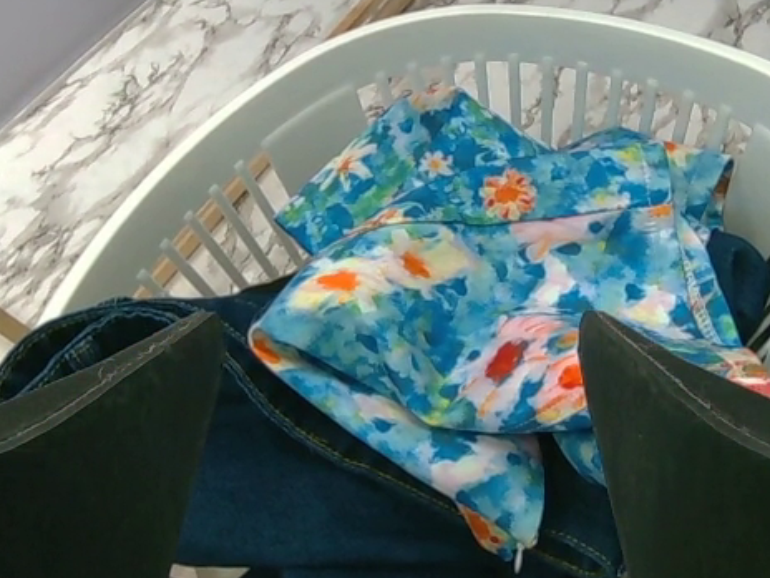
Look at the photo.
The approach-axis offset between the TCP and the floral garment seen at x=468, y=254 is 4.6 inches.
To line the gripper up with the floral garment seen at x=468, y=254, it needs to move 1.1 inches to the right.
